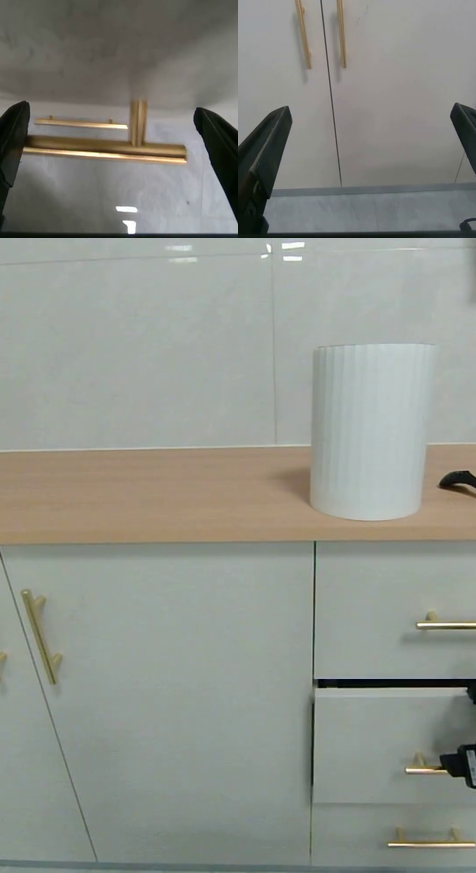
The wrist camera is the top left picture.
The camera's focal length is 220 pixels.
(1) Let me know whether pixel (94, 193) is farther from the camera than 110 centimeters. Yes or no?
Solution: no
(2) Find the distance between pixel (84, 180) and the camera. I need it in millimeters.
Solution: It's roughly 527 millimeters from the lens.
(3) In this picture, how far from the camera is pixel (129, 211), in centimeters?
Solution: Roughly 52.9 centimeters.
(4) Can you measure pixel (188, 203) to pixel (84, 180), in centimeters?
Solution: Around 25.9 centimeters, point to point.
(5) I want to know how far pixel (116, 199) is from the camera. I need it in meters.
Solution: Close to 0.529 meters.
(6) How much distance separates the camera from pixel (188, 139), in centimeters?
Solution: Pixel (188, 139) sits about 55.7 centimeters away.
